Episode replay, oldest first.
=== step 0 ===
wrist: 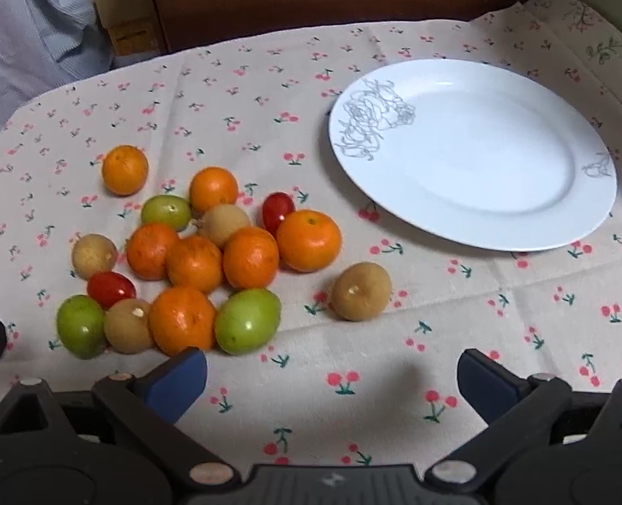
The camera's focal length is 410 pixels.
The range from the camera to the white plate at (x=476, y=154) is 26.0 centimetres.
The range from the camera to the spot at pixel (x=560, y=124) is 26.9 centimetres.
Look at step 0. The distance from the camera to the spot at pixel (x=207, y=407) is 17.8 centimetres.
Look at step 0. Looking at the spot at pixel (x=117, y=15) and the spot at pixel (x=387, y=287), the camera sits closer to the spot at pixel (x=387, y=287).
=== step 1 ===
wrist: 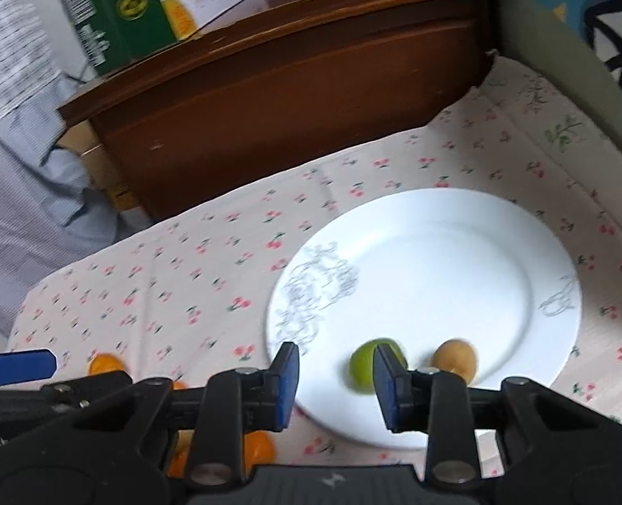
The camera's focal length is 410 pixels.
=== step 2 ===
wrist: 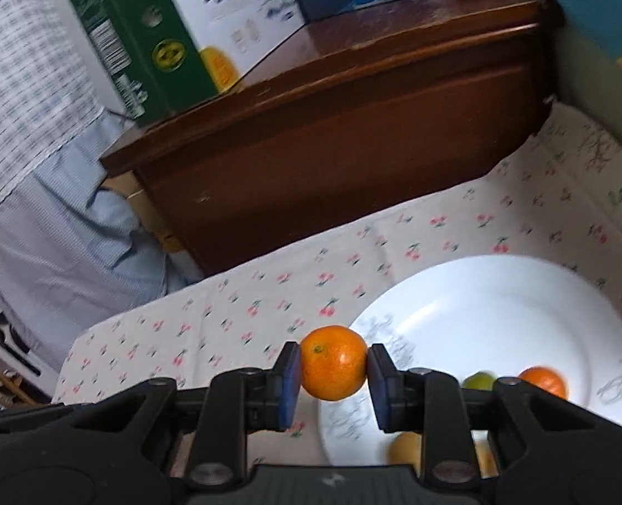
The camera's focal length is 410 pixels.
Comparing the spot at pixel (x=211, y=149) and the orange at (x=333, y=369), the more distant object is the spot at pixel (x=211, y=149).
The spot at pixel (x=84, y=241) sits 61.5 centimetres from the camera.
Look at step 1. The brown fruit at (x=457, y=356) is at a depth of 20.2 centimetres.
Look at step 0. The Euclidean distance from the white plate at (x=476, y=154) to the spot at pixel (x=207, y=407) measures 22.8 centimetres.
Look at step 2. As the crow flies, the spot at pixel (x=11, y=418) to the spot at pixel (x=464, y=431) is 22.1 centimetres.
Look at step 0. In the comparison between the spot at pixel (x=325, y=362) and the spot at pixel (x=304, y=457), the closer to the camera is the spot at pixel (x=304, y=457).
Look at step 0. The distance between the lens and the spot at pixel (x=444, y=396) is 17.1 centimetres.
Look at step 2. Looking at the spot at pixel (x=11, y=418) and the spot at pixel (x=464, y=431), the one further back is the spot at pixel (x=11, y=418).
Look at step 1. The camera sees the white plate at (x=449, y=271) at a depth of 27.4 centimetres.
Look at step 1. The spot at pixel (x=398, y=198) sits 32.8 centimetres from the camera.
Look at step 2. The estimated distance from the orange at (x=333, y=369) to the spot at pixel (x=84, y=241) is 61.7 centimetres.
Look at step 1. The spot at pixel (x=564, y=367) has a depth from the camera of 19.7 centimetres.
